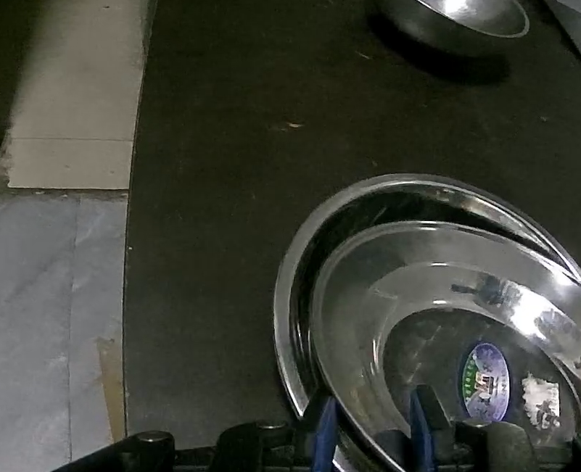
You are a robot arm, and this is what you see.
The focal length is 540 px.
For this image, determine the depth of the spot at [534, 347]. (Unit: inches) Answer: 8.9 in
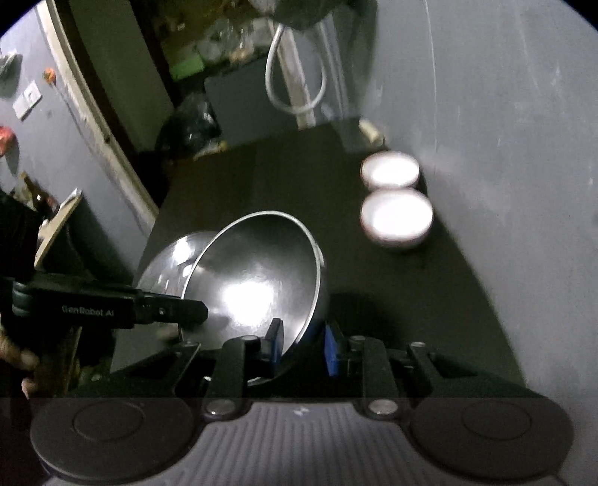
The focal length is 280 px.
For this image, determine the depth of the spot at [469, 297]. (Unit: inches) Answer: 9.9 in
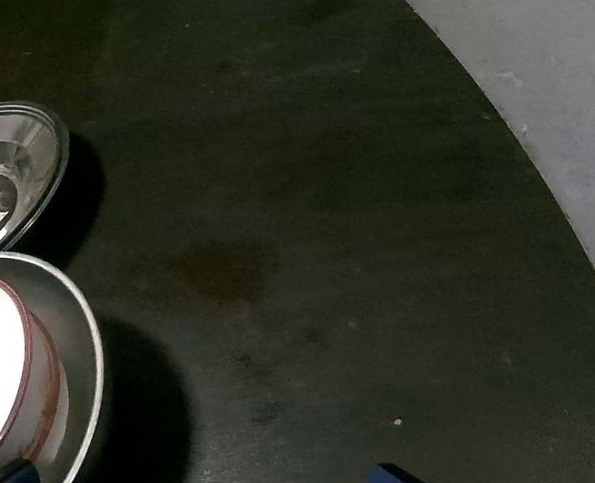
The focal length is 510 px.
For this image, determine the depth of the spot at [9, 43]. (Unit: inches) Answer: 16.8 in
